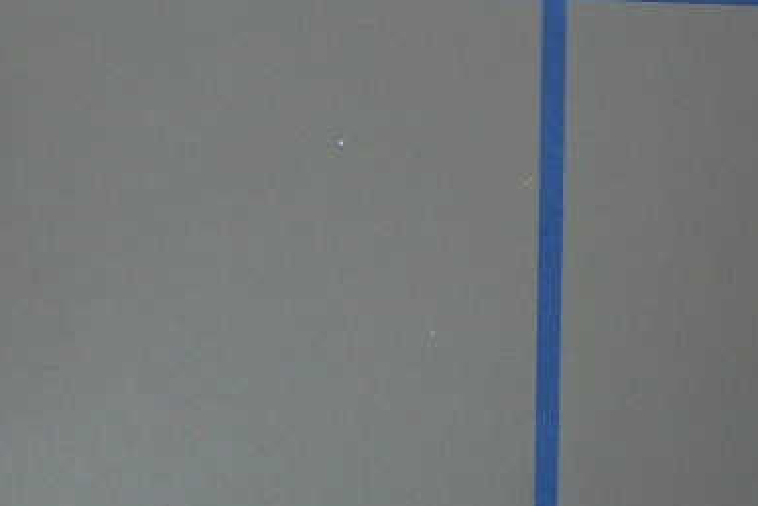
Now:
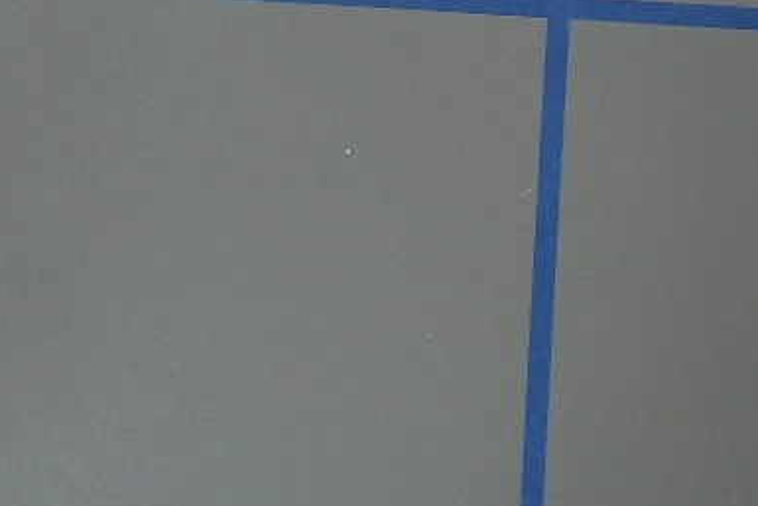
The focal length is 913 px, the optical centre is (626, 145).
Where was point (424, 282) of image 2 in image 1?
[424, 279]
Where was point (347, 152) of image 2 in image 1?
[338, 146]
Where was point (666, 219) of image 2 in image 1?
[674, 205]
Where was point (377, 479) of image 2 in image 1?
[382, 485]
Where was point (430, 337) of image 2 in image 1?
[432, 336]
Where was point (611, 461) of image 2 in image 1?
[625, 457]
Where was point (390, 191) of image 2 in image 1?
[385, 186]
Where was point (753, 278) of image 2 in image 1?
out of view
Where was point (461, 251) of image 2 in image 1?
[462, 245]
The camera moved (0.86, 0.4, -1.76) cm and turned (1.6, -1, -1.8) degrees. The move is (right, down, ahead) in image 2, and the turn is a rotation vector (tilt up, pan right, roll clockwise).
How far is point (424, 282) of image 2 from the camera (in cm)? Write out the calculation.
Same point in image 1: (424, 279)
Lens distortion: small
Corrected for the turn = (424, 279) rotated by (-1.6, 1, 1.8) degrees = (435, 298)
Disparity in y = 298 − 282 = 16 px
Pixels from centre = 298 − 145 = 153 px
Depth = (focal length × move down − pixels from centre × move ahead) / disparity = (913 × 0.4 − 153 × (-1.76)) / 16 = (365.2 − (-269.28)) / 16 = 634.48 / 16 = 39.7 cm
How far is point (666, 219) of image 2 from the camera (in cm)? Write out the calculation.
Same point in image 1: (674, 205)
Lens distortion: small
Corrected for the turn = (674, 205) rotated by (-1.6, 1, 1.8) degrees = (688, 232)
Disparity in x = 688 − 666 = 22 px
Pixels from centre = 688 − 626 = 62 px
Depth = (focal length × move right − pixels from centre × move ahead) / disparity = (913 × 0.86 − 62 × (-1.76)) / 22 = (785.18 − (-109.12)) / 22 = 894.3 / 22 = 40.6 cm
